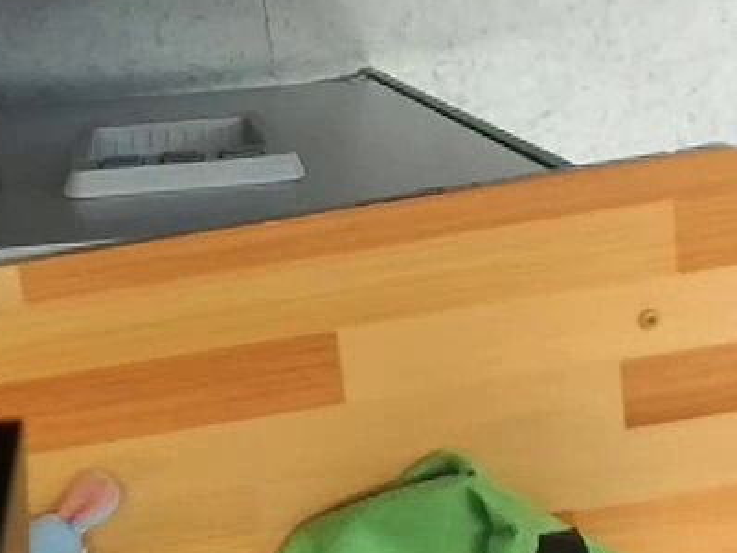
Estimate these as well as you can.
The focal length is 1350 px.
- point <589, 39> vs point <291, 539> nearer: Point <291, 539>.
- point <83, 22> depth: 104.8 cm.
- farther object (point <515, 283> | point <283, 94>): Point <283, 94>.
- lens-to-point <4, 15> distance: 104.0 cm.
- distance camera to point <179, 199>: 60.8 cm.
